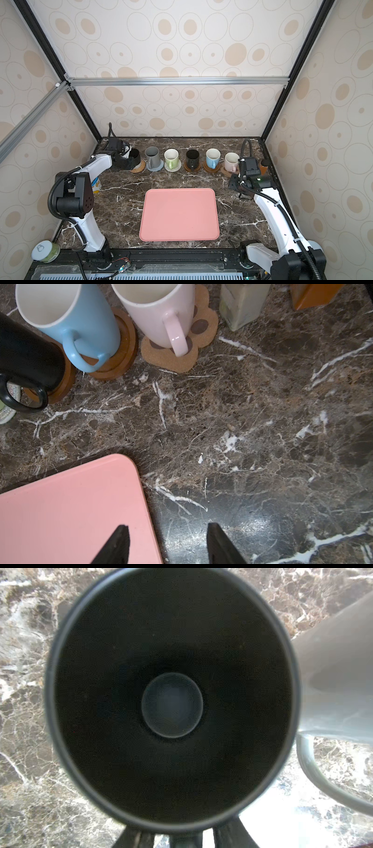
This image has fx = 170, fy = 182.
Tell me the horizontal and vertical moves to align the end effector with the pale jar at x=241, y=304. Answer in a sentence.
To point right at the pale jar at x=241, y=304, I need to shift 8.5cm to the right and 12.4cm up.
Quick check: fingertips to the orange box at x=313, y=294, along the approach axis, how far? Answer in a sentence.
The forward offset of the orange box at x=313, y=294 from the gripper's fingertips along the gripper's pointing direction is 18.4cm.
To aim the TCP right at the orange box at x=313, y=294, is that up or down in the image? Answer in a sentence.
In the wrist camera image, pointing straight at the orange box at x=313, y=294 requires the gripper to move up.
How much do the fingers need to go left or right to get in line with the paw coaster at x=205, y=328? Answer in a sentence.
The left-right offset of the paw coaster at x=205, y=328 with respect to the end effector is 5.6cm to the right.
